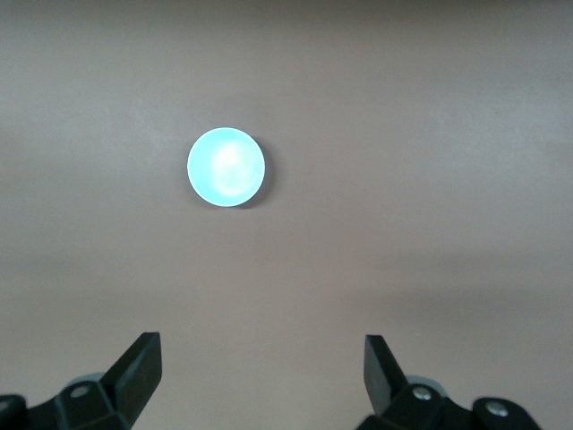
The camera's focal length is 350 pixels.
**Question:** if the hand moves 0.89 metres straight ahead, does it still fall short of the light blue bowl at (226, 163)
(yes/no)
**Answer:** no

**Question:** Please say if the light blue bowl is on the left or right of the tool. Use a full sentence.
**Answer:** Aligning the TCP with the light blue bowl requires a shift to the left.

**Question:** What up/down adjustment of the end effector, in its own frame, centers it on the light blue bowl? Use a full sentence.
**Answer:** Seen from the wrist camera, the light blue bowl sits off the gripper axis vertically, at 0.098 metres up.

